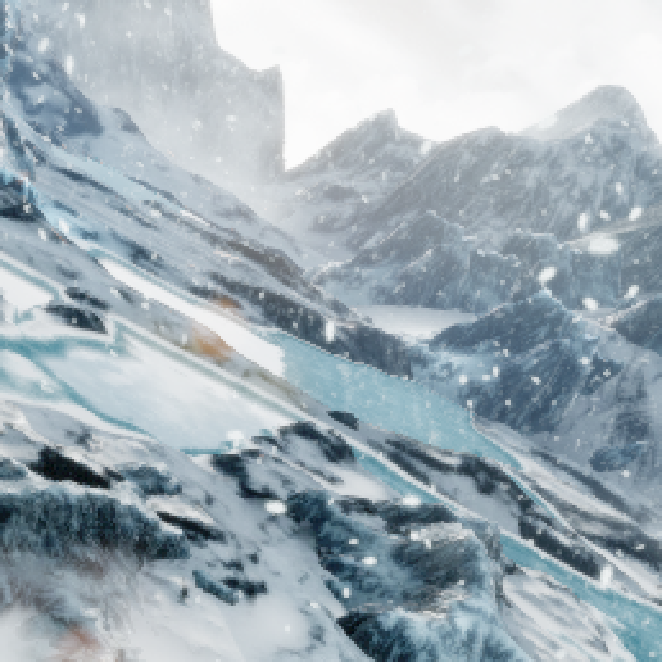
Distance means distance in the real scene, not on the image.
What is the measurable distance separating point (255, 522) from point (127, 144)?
68.9 meters

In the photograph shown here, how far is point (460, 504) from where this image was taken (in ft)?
57.4

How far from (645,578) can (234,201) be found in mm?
59366

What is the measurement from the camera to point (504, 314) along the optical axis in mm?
42464

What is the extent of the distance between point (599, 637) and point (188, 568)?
854cm

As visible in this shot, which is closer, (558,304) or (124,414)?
(124,414)

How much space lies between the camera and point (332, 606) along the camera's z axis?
864 cm

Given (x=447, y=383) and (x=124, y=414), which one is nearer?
(x=124, y=414)

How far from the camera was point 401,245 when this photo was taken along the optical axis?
2171 inches

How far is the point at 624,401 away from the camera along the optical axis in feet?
137

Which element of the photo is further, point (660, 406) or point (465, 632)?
point (660, 406)

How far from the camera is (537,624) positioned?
12109 mm

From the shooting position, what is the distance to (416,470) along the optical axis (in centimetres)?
1773

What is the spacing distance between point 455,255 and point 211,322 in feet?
107

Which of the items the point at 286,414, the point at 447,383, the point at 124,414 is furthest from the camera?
the point at 447,383

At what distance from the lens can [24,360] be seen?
1077cm

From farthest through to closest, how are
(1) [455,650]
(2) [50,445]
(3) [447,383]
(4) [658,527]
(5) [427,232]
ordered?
1. (5) [427,232]
2. (3) [447,383]
3. (4) [658,527]
4. (1) [455,650]
5. (2) [50,445]

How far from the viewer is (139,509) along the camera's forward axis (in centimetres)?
732

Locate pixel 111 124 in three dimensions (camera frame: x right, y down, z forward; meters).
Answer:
(-19.89, -17.99, 74.76)

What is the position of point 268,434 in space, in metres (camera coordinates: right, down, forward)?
(-1.16, 1.89, 14.60)

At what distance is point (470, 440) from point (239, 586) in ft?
76.8

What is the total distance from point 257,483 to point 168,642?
4278mm

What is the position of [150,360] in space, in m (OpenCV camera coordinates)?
(-3.43, 0.58, 15.26)
